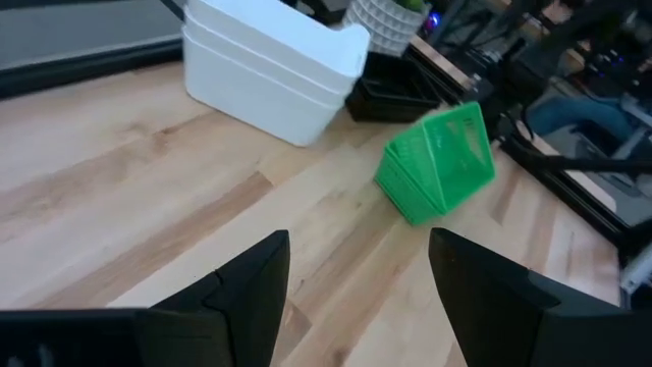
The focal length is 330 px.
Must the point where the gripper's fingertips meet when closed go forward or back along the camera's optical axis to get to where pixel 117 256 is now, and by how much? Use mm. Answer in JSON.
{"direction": "forward", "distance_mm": 166}

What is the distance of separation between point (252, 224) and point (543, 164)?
0.607 m

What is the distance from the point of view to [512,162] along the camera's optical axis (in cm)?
66.6

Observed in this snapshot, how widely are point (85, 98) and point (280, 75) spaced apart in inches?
8.24

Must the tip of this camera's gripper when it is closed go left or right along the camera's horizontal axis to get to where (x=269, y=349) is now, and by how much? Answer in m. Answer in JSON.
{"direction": "left", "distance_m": 0.026}

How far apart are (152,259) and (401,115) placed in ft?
1.381

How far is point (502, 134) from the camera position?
2.206ft

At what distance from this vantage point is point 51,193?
281mm

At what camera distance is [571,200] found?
2.152 ft

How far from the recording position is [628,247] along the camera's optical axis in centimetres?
62.9

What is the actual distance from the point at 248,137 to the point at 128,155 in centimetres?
13.4

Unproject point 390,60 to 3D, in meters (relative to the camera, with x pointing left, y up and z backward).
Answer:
(-0.107, 0.221, -0.575)

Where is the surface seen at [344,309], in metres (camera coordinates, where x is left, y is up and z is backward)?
(-0.016, -0.123, -0.333)

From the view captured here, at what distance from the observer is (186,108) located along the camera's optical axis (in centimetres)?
39.8

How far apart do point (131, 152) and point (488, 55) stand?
2.979 m

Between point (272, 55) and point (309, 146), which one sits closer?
point (272, 55)

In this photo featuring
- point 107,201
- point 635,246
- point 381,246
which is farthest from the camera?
point 635,246

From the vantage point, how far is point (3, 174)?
275 mm

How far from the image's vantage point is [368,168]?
47.3 centimetres

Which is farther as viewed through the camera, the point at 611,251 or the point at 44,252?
the point at 611,251

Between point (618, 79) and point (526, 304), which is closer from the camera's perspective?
point (526, 304)

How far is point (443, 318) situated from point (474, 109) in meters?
0.277

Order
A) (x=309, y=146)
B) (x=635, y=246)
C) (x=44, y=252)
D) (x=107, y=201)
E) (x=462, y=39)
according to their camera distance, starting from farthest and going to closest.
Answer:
(x=462, y=39)
(x=635, y=246)
(x=309, y=146)
(x=107, y=201)
(x=44, y=252)

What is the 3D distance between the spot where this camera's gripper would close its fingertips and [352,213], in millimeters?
303

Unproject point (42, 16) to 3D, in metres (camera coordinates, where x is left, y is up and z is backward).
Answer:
(1.305, 0.774, -1.489)

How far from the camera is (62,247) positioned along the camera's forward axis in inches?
10.32

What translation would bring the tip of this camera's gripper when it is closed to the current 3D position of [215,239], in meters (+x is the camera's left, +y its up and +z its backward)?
(0.120, -0.031, -0.210)
